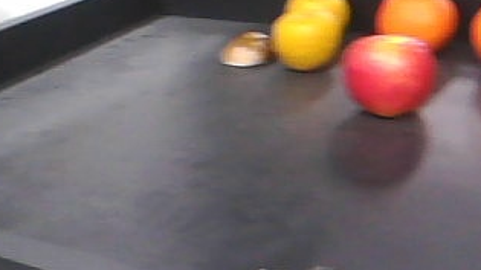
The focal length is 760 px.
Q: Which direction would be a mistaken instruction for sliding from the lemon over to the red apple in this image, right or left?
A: left
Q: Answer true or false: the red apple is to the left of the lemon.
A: false
